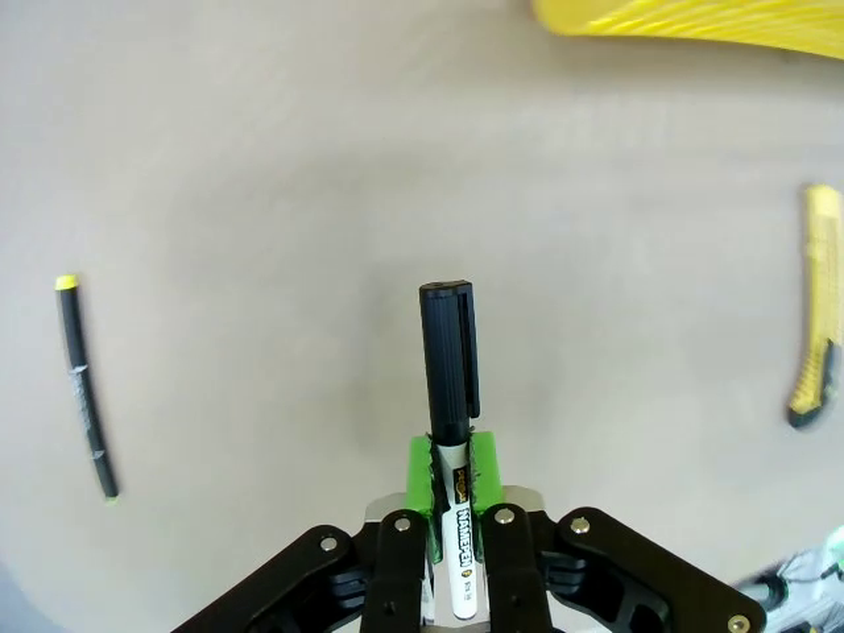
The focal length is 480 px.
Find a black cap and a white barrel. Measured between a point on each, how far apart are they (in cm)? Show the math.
Black cap: pixel (445, 354), depth: about 13.1 cm
White barrel: pixel (458, 561), depth: about 14.6 cm
Gap across the image: about 7.1 cm
Depth gap = 14.6 - 13.1 = 1.5 cm
Straight-line distance = sqrt(gap across the image^2 + depth gap^2) = sqrt(7.1^2 + 1.5^2) = 7.3 cm
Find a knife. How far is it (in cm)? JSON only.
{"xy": [811, 377], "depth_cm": 20.7}
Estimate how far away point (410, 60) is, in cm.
17.2
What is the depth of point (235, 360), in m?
0.208
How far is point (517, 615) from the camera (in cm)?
7.3
